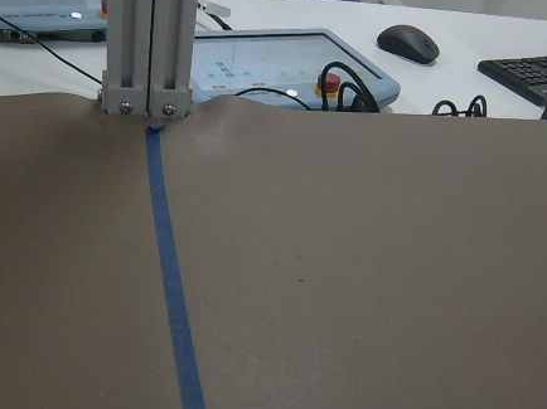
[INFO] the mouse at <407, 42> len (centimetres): 10.1
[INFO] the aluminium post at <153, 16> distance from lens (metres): 0.424
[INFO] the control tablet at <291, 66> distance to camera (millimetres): 769
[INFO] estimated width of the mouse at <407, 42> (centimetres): 5.5
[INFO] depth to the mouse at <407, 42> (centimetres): 92.9
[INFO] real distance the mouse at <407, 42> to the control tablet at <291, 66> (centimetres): 26.4
